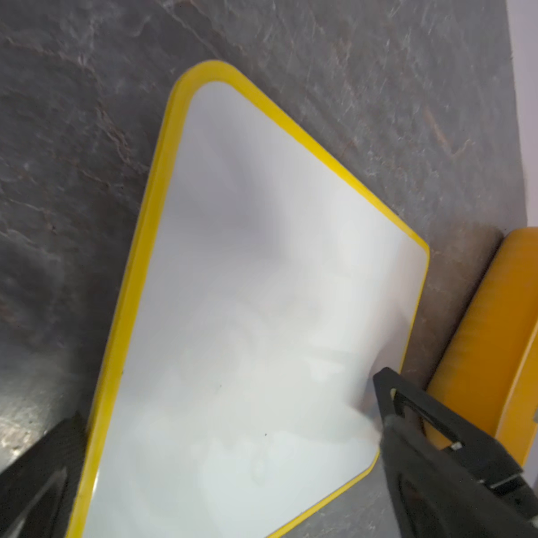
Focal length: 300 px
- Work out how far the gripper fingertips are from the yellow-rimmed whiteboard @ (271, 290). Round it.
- ~8 cm
